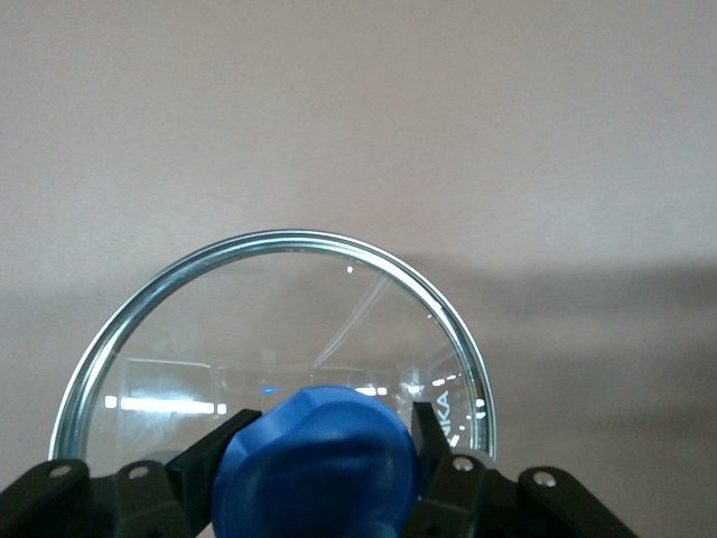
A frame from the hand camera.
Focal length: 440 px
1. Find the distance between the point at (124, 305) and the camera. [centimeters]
16.9 centimeters
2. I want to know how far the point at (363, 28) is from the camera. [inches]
11.6 inches
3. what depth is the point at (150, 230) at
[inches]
11.6 inches
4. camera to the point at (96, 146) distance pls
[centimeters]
29.3 centimeters
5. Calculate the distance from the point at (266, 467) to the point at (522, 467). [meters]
0.246 meters
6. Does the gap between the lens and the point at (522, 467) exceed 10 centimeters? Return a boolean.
True
